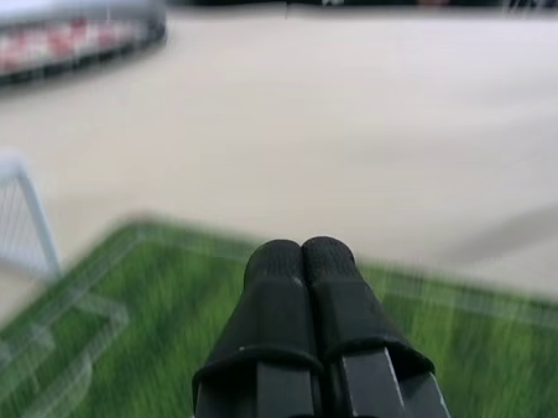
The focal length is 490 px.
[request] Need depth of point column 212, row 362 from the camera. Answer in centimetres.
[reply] 6.4
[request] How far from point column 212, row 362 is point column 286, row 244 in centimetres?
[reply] 3.8
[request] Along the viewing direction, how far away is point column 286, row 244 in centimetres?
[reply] 9.7
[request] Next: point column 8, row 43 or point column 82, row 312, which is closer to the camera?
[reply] point column 82, row 312
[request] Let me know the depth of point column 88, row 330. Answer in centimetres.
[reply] 18.8
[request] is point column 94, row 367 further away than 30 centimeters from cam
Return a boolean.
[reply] false
